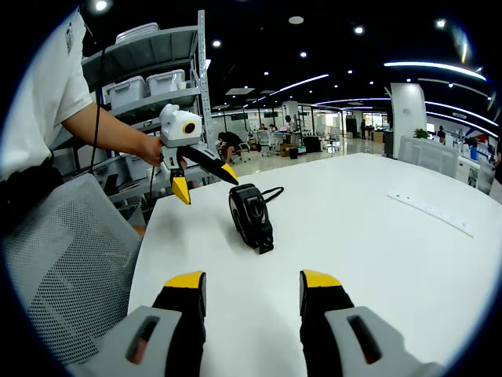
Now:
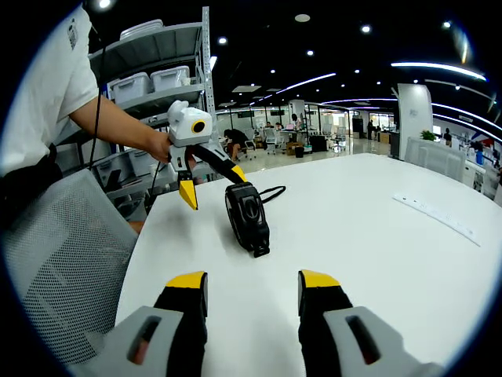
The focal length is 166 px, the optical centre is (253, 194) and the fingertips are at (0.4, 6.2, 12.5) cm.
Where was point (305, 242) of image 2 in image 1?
[305, 239]
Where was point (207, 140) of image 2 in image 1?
[197, 142]
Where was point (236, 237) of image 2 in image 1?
[241, 236]
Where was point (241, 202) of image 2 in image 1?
[246, 202]
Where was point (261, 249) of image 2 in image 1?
[266, 245]
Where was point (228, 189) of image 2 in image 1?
[232, 191]
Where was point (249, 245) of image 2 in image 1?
[254, 242]
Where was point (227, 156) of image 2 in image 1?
[217, 156]
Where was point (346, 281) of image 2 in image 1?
[345, 280]
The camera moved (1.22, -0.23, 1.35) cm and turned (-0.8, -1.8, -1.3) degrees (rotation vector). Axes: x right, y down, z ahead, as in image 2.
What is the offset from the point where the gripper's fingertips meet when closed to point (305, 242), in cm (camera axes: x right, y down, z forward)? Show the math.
In image 1: (305, 239)
Lens distortion: small
With the camera's turn undone = (305, 239) rotated by (0.8, 1.8, 1.3) degrees = (310, 238)
Parallax in x = 310 − 305 = 5 px, too small to triangulate
Depth ≈ 23.3 cm
Right of the camera ≈ 7.7 cm
Down from the camera ≈ 7.2 cm
From the fingertips = (right, down, depth) − fingertips = (7.7, 7.2, 23.3) − (0.4, 6.2, 12.5) = (7.3, 1.0, 10.8) cm
Would closing now pinch that exact spot? no
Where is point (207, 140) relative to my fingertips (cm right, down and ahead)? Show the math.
In image 1: (197, 142)
Lens distortion: small
With the camera's turn undone = (197, 142) rotated by (0.8, 1.8, 1.3) degrees = (204, 139)
Parallax in x = 204 − 207 = -3 px, too small to triangulate
Depth ≈ 31.0 cm
Right of the camera ≈ -9.2 cm
Down from the camera ≈ -10.6 cm
From the fingertips = (right, down, depth) − fingertips = (-9.2, -10.6, 31.0) − (0.4, 6.2, 12.5) = (-9.6, -16.8, 18.5) cm
Would closing now pinch that exact spot? no
